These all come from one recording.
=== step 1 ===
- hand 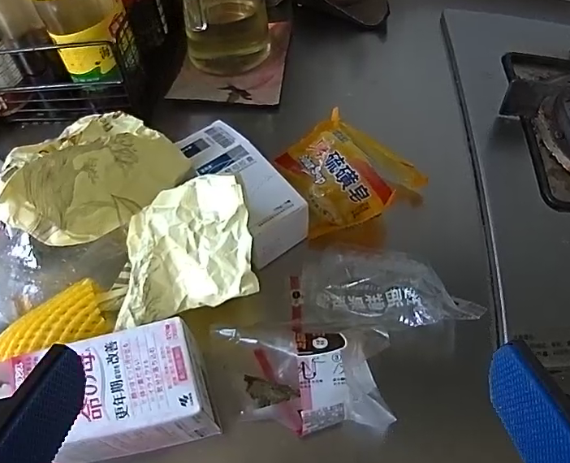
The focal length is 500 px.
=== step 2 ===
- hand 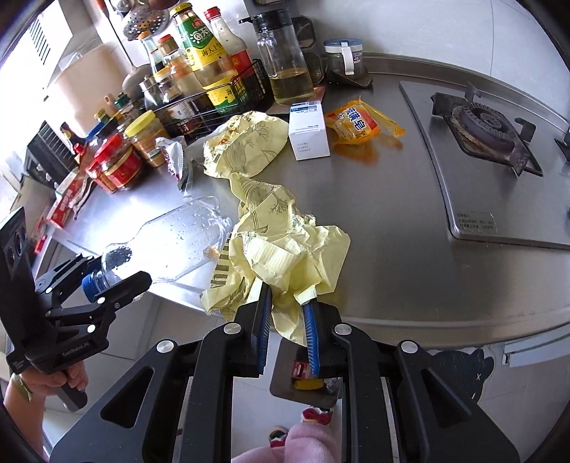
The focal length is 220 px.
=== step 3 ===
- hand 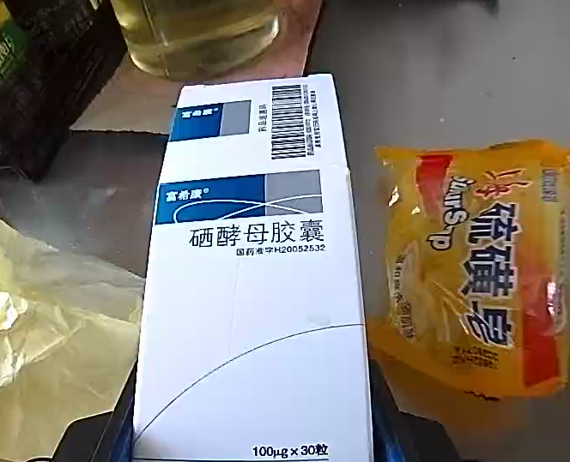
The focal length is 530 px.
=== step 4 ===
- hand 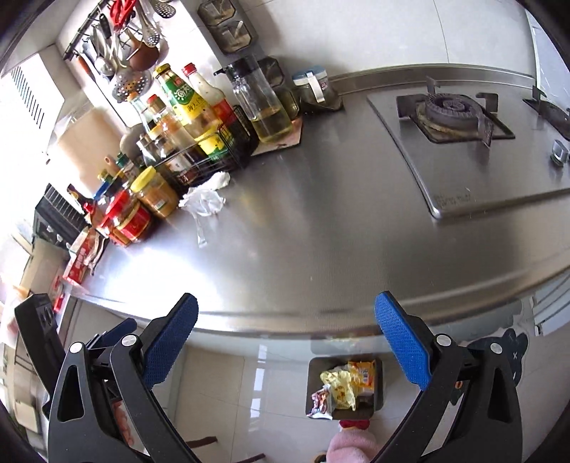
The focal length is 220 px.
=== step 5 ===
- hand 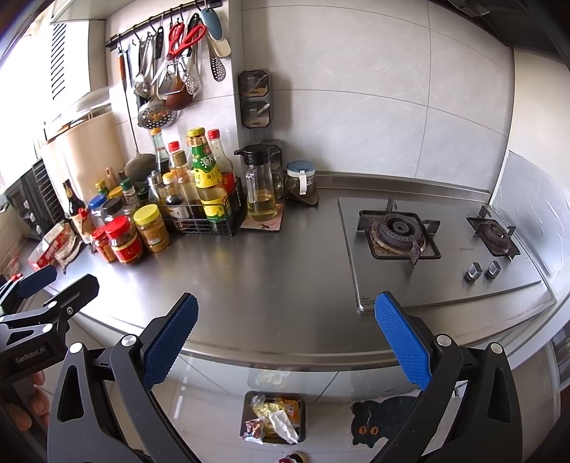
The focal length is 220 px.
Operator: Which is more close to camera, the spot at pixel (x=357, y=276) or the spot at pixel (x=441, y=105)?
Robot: spot at pixel (x=357, y=276)
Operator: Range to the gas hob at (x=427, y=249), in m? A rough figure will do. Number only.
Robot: 0.46
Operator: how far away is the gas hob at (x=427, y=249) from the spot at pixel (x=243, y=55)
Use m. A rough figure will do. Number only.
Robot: 0.74
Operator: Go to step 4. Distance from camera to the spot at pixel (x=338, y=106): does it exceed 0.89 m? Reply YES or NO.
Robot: NO.
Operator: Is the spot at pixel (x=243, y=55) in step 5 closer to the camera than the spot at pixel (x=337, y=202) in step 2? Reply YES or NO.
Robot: NO.
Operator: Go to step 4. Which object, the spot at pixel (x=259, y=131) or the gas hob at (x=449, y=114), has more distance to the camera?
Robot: spot at pixel (x=259, y=131)
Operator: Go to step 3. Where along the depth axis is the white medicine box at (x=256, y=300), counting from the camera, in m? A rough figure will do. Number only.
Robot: 0.10
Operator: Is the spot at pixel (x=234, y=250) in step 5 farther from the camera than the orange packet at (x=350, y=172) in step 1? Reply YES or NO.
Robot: YES.
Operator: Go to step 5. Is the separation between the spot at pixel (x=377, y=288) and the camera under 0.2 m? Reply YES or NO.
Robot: NO.
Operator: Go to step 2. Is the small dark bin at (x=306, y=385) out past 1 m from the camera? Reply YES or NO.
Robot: NO.
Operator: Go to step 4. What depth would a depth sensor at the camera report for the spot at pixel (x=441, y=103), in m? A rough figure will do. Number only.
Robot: 0.27
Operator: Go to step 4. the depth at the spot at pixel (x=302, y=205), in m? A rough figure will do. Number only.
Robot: 0.29
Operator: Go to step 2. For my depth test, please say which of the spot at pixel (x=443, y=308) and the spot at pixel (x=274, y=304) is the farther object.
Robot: spot at pixel (x=443, y=308)
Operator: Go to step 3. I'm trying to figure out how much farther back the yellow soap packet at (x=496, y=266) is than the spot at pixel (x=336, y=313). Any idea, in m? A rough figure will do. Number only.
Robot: 0.03
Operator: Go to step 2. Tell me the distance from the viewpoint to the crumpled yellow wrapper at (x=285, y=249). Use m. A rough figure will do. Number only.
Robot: 0.10
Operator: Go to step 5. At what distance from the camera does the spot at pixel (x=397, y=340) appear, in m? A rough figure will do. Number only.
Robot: 0.08
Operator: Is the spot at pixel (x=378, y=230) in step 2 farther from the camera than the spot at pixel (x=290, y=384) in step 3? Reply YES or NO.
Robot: YES.
